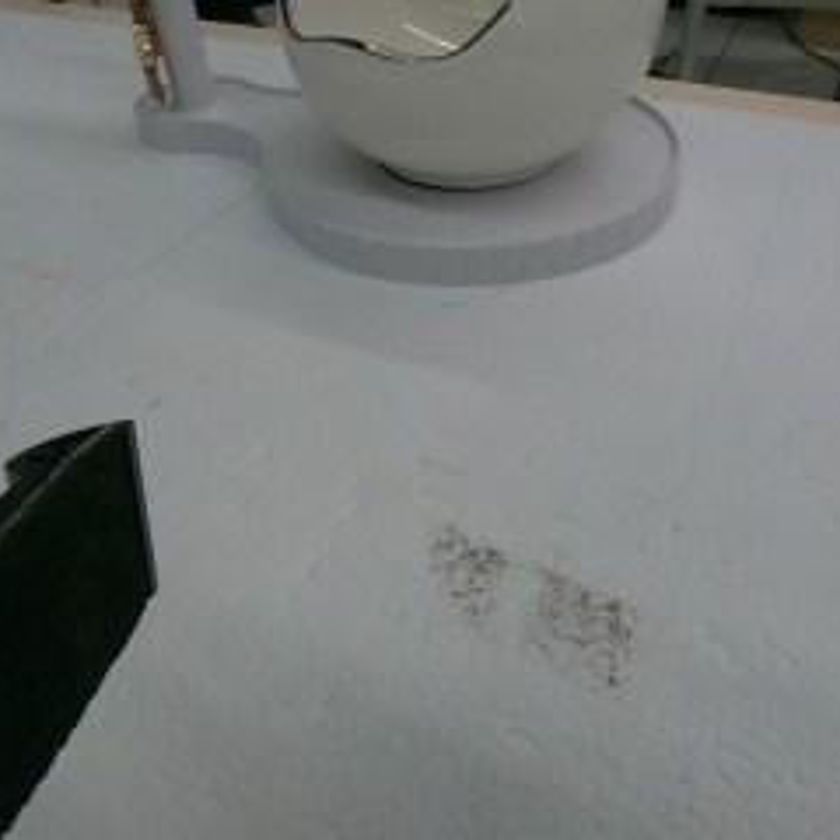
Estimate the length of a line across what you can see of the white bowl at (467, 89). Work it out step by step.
True size ~ 11.1 cm
Opposite edges: (306, 94), (631, 94)
Size in the image = 631 - 306 = 325 px
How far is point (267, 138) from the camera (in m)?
0.325
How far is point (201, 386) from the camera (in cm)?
22.9
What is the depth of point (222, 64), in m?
0.438
